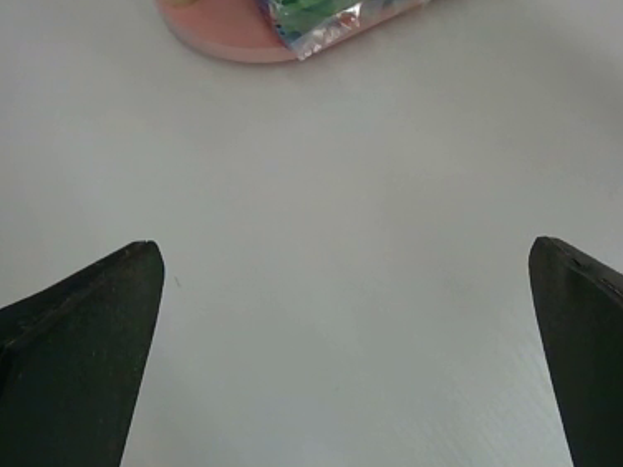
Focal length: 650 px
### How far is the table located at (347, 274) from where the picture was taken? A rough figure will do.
0.40 m.

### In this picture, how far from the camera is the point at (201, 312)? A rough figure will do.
0.40 m.

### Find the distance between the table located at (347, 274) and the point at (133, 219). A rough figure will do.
0.14 m.

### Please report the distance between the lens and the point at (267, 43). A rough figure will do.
0.44 m.

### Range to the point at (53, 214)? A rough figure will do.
0.43 m.

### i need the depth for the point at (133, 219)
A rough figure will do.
0.43 m.

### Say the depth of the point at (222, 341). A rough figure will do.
0.39 m.

